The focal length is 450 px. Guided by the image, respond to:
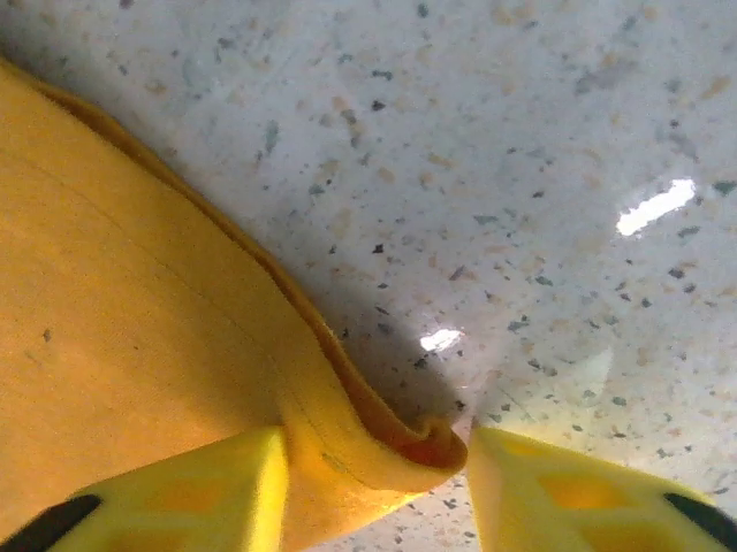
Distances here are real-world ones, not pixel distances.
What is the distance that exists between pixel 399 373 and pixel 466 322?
0.017m

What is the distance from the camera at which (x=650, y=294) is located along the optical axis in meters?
0.070

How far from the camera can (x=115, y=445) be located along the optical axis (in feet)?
0.351

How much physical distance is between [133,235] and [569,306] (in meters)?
0.073

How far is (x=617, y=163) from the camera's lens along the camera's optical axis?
61 millimetres

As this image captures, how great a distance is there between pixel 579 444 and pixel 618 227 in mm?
45

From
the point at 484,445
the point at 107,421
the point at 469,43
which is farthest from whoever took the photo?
the point at 107,421

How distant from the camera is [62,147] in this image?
6.8 centimetres

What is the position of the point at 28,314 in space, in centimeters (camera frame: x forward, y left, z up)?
(9.0, 6.9, -0.7)

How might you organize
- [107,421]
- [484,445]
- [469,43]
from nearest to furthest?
[469,43]
[484,445]
[107,421]

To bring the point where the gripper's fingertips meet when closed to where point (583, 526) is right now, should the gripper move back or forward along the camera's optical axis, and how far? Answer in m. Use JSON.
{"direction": "back", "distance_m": 0.036}

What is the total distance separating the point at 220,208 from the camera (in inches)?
2.96

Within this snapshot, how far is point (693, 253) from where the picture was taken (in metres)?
0.065

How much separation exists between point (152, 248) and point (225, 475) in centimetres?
3.9

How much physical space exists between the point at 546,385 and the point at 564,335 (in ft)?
0.037

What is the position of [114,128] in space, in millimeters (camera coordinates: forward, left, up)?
(70, 40, 24)

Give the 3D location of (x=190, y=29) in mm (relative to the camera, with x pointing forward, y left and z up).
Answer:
(62, 25, 35)

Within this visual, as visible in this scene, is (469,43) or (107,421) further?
(107,421)

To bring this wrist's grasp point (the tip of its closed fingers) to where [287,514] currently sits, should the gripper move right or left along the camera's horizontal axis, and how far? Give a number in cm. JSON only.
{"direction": "left", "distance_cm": 2.0}

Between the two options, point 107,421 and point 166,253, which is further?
point 107,421

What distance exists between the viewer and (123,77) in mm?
67

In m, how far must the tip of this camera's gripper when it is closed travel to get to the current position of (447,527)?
0.032

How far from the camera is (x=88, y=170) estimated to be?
6.9 cm

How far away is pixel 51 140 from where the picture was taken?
6.7 cm

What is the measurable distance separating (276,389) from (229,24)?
0.197 feet

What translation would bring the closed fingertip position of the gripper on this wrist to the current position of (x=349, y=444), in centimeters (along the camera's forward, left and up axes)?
(-1.3, 0.5, 0.6)
